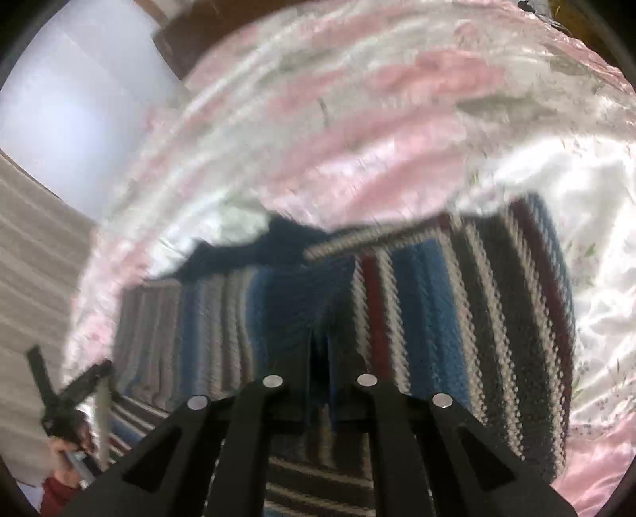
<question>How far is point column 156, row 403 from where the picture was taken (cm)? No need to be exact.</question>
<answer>21</answer>
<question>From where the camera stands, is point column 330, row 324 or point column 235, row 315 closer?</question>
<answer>point column 330, row 324</answer>
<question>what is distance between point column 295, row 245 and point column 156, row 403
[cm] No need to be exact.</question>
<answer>25</answer>
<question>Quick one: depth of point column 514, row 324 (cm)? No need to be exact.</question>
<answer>9</answer>
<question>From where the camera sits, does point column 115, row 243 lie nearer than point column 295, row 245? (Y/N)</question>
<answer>N</answer>
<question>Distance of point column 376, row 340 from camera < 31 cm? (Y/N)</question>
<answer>Y</answer>
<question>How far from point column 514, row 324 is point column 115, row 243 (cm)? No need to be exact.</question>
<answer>76</answer>
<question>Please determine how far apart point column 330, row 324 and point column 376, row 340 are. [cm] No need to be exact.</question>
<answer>3</answer>
